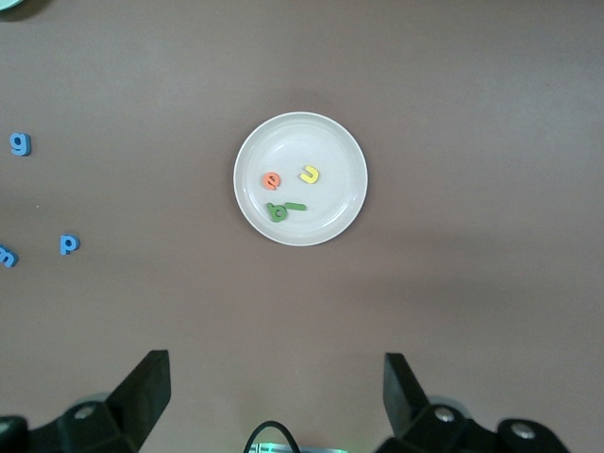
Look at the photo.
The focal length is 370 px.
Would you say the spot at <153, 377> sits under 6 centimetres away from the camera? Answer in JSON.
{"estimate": false}
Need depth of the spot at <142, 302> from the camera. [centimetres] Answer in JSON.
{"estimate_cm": 61.5}
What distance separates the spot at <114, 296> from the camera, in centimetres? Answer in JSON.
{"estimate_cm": 61.3}
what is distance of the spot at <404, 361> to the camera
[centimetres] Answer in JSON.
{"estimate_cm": 13.5}
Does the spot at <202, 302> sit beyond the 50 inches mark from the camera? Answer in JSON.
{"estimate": false}
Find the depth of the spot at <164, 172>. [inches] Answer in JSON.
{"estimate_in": 22.2}
